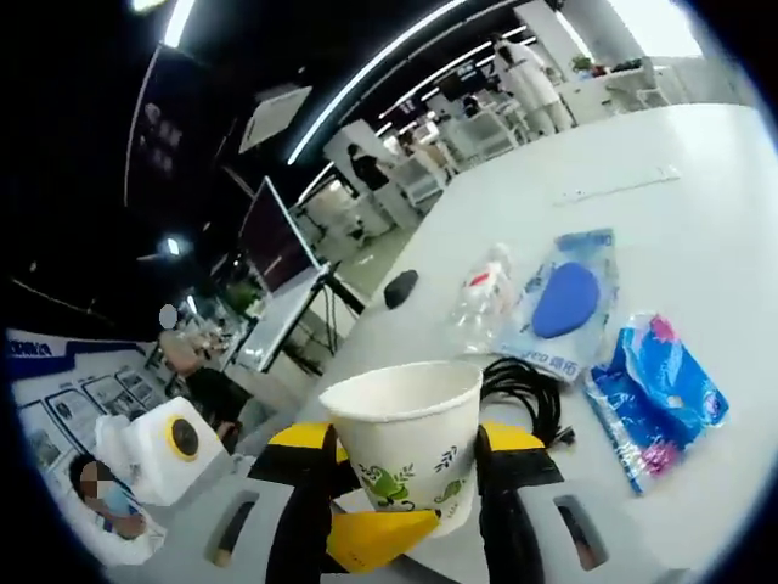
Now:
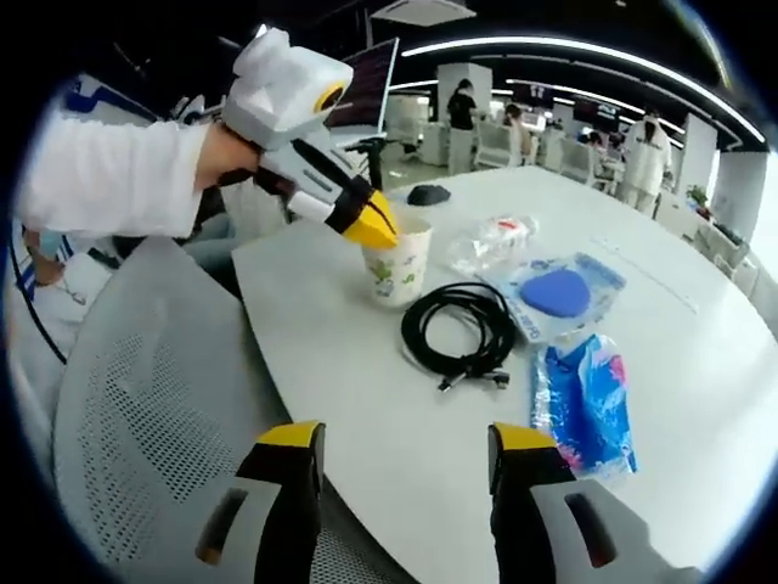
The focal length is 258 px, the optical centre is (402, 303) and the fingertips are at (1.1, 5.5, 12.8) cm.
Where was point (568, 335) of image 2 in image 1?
[601, 342]
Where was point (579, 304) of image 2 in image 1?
[590, 294]
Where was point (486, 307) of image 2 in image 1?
[518, 378]
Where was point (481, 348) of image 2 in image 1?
[535, 421]
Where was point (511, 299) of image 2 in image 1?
[531, 352]
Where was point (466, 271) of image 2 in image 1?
[478, 351]
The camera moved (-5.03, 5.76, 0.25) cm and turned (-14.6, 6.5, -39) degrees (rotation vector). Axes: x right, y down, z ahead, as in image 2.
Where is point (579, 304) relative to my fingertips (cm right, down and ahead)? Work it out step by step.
In image 1: (590, 294)
Lens distortion: too large to triangulate
Estimated depth ~ 25.8 cm
Right of the camera ~ 21.4 cm
Down from the camera ~ 0.2 cm
Offset = (right, down, depth) - fingertips = (21.4, 0.2, 25.8) - (1.1, 5.5, 12.8) = (20.3, -5.3, 13.0) cm
Would the fingertips close on that exact spot? no
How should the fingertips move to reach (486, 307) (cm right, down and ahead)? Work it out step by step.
In image 1: (518, 378)
Lens distortion: small
Corrected for the turn = (518, 378) rotated by (14.6, -6.5, 39) degrees = (435, 355)
Shift in x = 435 - 486 = -51 px
Pixels from centre = 435 - 402 = 33 px
Depth = (focal length * move right - pixels from centre * move ahead) / shift = (258 * (-5.03) - 33 * 0.25) / (-51) = (-1297.74 - 8.25) / (-51) = -1305.99 / (-51) = 25.6 cm
Right of the camera ~ 8.8 cm
Down from the camera ~ 0.4 cm
Offset = (right, down, depth) - fingertips = (8.8, 0.4, 25.6) - (1.1, 5.5, 12.8) = (7.7, -5.1, 12.8) cm
Would the fingertips close on that exact spot? no
